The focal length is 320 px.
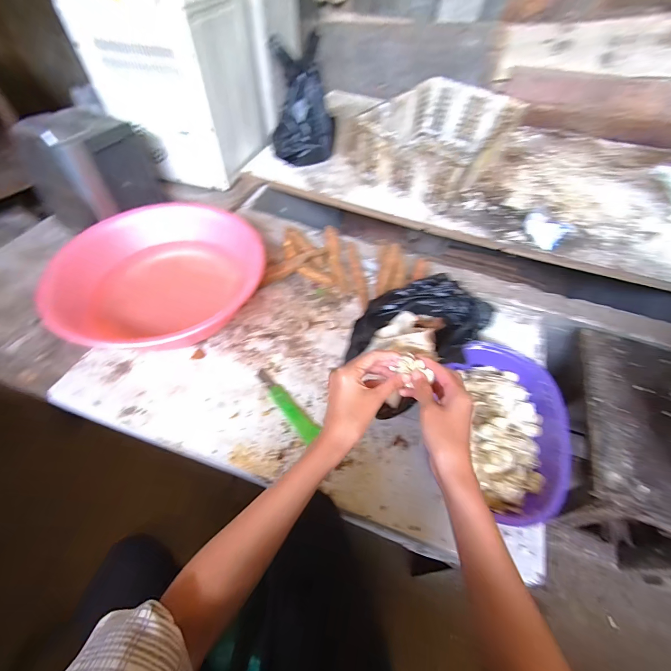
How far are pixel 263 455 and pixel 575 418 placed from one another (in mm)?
661

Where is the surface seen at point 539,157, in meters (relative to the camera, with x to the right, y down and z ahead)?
(0.720, -0.630, 1.137)

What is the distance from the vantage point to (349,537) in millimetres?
577

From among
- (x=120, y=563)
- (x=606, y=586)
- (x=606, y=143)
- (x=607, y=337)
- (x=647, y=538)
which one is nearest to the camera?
(x=120, y=563)

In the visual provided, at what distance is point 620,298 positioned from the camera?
974 mm

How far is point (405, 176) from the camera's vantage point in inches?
35.86

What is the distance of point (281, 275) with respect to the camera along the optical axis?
78.7cm

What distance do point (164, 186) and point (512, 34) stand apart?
4.153 ft

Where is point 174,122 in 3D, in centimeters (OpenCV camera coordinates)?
(-42.7, -56.4, 85.5)

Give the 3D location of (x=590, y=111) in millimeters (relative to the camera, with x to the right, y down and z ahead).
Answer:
(932, -819, 1178)

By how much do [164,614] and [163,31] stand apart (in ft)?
3.295

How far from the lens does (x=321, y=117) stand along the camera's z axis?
0.977 m

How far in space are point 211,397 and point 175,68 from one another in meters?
0.754

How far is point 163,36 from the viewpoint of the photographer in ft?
2.289

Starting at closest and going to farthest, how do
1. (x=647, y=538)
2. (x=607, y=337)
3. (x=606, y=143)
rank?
(x=607, y=337) < (x=647, y=538) < (x=606, y=143)

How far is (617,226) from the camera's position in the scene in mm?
910

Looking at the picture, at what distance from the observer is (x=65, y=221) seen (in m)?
0.810

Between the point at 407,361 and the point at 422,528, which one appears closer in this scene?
the point at 407,361

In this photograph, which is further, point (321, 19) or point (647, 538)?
point (321, 19)

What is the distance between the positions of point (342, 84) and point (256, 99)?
596mm

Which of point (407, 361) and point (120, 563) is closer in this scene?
point (407, 361)

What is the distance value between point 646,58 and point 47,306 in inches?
71.81

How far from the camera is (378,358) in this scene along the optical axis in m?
0.366
